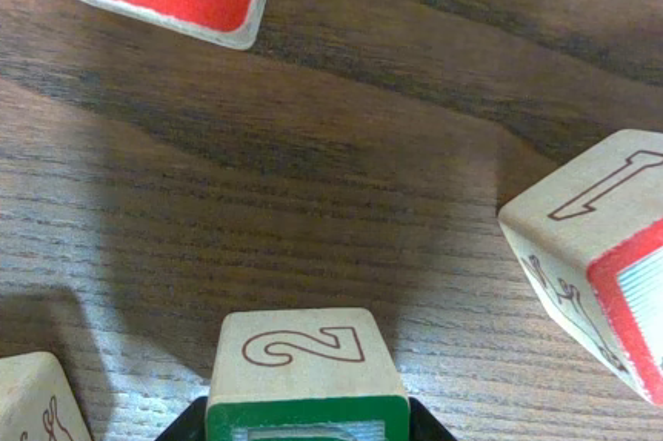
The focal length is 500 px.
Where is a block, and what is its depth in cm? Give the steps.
Pixel: (308, 407)
Edges: (206, 418), (408, 415)
Apparent size = sqrt((408 - 206)^2 + (418 - 415)^2) = 202 px
Real size: about 3.0 cm
Distance from the camera = focal length * real size / apparent size = 500 * 3.0 / 202 = 7.4 cm
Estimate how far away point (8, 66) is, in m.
0.083
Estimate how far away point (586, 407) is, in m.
0.114
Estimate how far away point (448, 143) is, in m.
0.092
